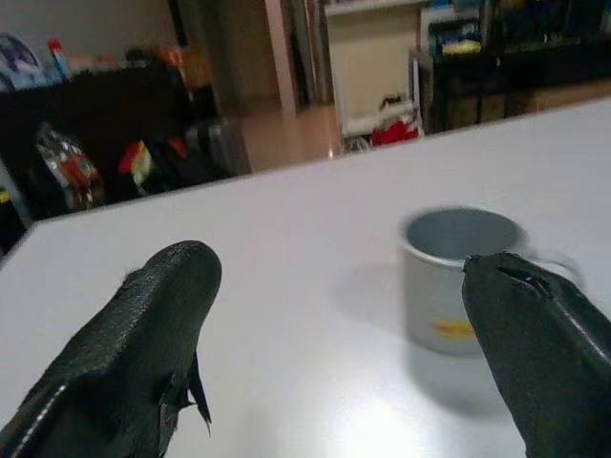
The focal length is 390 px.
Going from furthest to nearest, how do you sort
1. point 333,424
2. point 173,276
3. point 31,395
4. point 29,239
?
point 29,239 → point 333,424 → point 173,276 → point 31,395

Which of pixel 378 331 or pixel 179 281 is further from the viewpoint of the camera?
pixel 378 331

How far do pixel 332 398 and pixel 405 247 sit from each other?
10.9cm

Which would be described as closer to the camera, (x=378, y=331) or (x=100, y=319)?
(x=100, y=319)

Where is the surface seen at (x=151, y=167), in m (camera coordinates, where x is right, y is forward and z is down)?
(-0.556, 1.335, -0.219)

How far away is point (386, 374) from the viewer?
0.26 m

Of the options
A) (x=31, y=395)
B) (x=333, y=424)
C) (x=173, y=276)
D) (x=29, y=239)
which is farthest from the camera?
(x=29, y=239)

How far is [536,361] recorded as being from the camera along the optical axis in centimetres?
7.2

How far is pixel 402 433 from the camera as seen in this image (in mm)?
225

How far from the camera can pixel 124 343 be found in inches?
2.35

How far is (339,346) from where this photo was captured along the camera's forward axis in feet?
0.95

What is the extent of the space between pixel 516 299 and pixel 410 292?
0.616ft

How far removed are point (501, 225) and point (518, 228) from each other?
1.7 centimetres

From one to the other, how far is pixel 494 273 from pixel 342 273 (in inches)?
11.09

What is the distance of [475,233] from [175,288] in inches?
10.21

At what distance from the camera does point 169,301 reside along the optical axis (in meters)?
0.07

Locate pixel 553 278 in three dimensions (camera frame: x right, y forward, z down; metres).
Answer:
(0.046, 0.074, 0.009)

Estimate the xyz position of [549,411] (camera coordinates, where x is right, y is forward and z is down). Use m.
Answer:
(0.042, 0.069, 0.032)

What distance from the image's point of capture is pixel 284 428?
236 millimetres

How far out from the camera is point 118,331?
6.1cm

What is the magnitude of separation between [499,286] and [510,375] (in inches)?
0.72

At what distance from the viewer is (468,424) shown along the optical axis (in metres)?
0.23

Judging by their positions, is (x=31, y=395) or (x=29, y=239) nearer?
(x=31, y=395)
